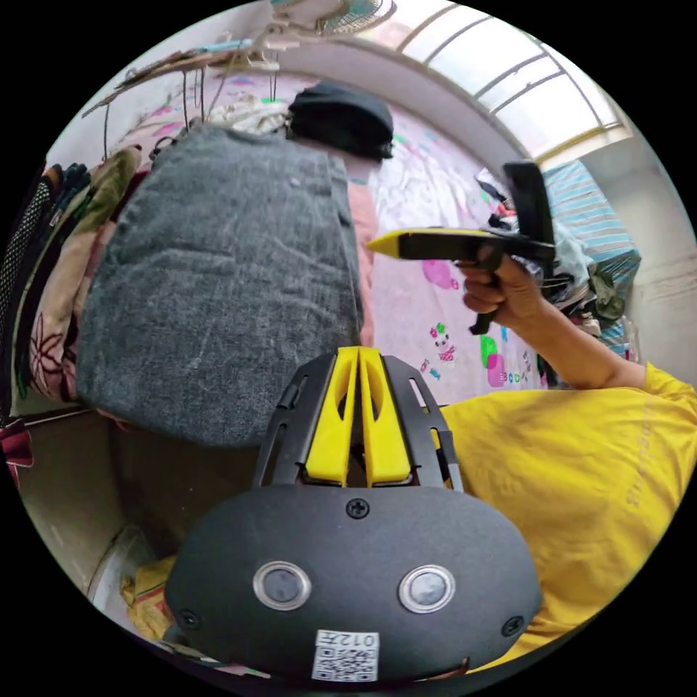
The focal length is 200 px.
[request] Let me know the depth of the point at (310, 528).
[reply] about 41 mm
[request] Let me know the depth of the point at (483, 306).
[reply] about 172 mm
[request] Let me know the depth of the point at (448, 518).
[reply] about 42 mm
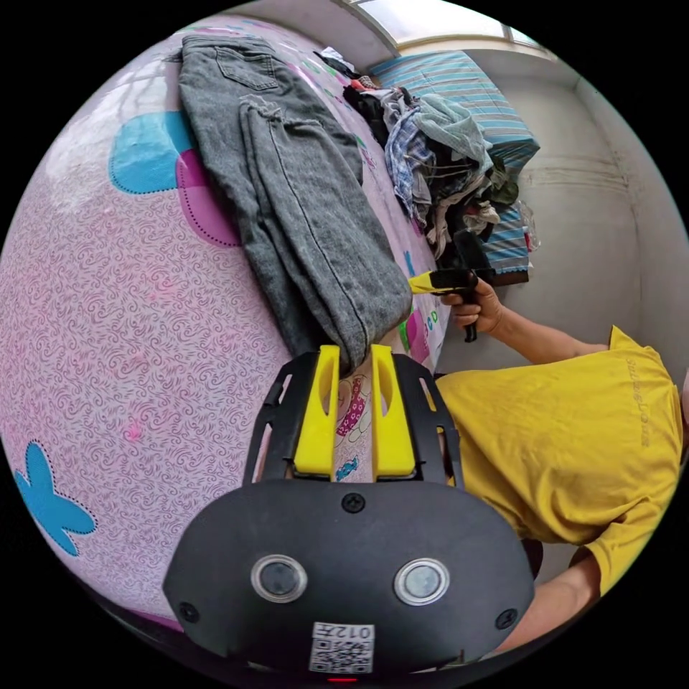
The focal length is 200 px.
[request] Let me know the depth of the point at (268, 244).
[reply] about 147 mm
[request] Let me know the depth of the point at (491, 301).
[reply] about 286 mm
[request] Let me know the depth of the point at (296, 395).
[reply] about 87 mm
